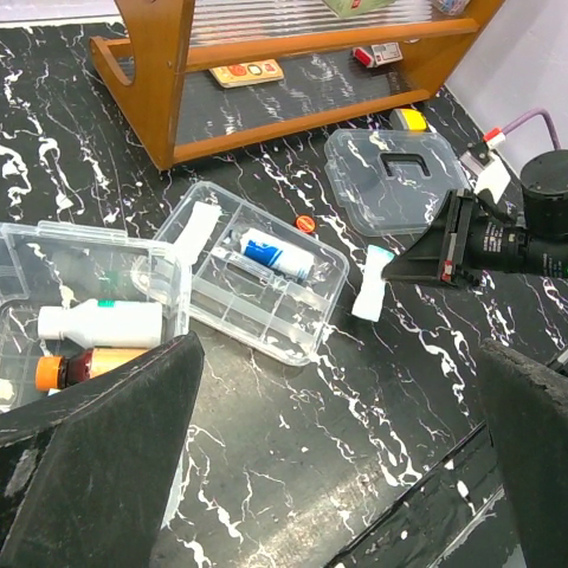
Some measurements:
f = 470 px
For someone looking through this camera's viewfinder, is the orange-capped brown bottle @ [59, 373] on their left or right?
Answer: Left
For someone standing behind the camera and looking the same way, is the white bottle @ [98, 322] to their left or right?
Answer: Left
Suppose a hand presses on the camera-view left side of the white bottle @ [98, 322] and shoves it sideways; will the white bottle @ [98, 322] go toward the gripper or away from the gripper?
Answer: Toward the gripper
